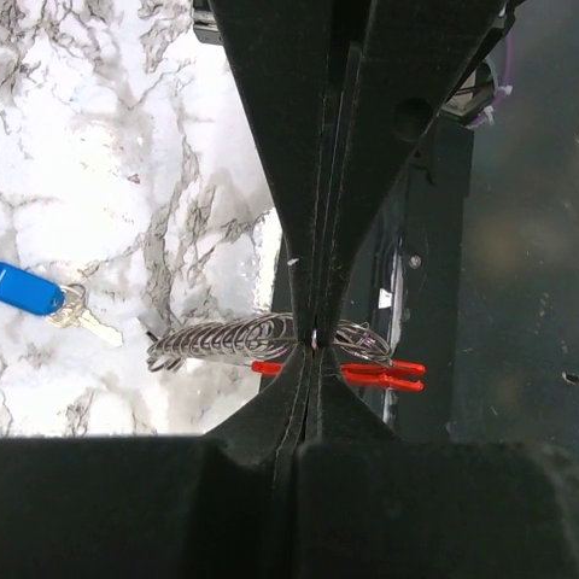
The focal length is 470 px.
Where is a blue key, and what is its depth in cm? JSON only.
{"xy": [3, 282], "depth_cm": 28.2}
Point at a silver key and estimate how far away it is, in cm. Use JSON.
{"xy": [72, 314], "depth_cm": 29.7}
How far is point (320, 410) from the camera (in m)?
0.09
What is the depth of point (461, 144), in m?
0.43
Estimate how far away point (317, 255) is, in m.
0.12
